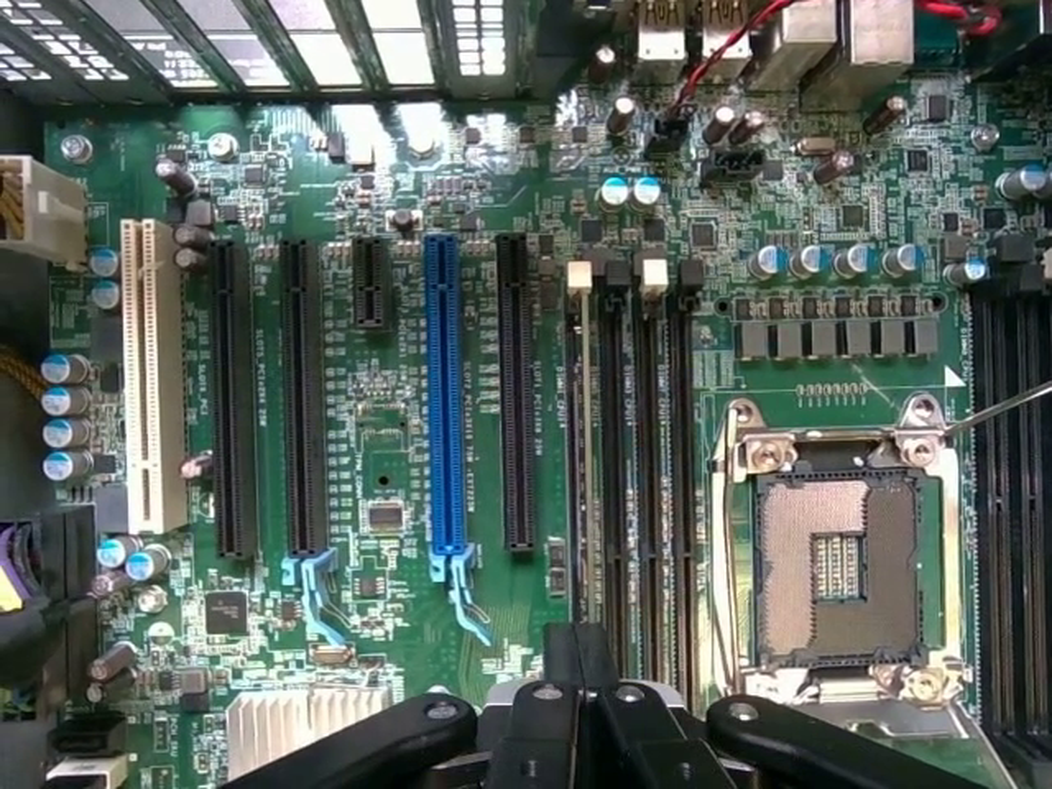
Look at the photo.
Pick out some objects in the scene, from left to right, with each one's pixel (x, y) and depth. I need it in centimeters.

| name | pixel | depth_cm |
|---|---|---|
| white plastic connector | [43, 212] | 16.8 |
| cylindrical capacitor | [56, 400] | 17.9 |
| cylindrical capacitor | [59, 466] | 17.9 |
| cylindrical capacitor | [66, 433] | 18.0 |
| cylindrical capacitor | [112, 553] | 18.1 |
| cylindrical capacitor | [122, 655] | 18.5 |
| white expansion slot | [152, 308] | 17.6 |
| cylindrical capacitor | [152, 561] | 18.2 |
| cylindrical capacitor | [176, 178] | 18.1 |
| black expansion slot | [232, 341] | 18.2 |
| black expansion slot | [301, 319] | 18.4 |
| black expansion slot | [515, 301] | 18.5 |
| cylindrical capacitor | [613, 193] | 18.6 |
| cylindrical capacitor | [618, 120] | 18.6 |
| cylindrical capacitor | [722, 119] | 18.3 |
| cylindrical capacitor | [752, 122] | 18.3 |
| cylindrical capacitor | [837, 165] | 18.5 |
| cylindrical capacitor | [853, 262] | 18.8 |
| cylindrical capacitor | [893, 109] | 18.4 |
| cylindrical capacitor | [904, 260] | 18.8 |

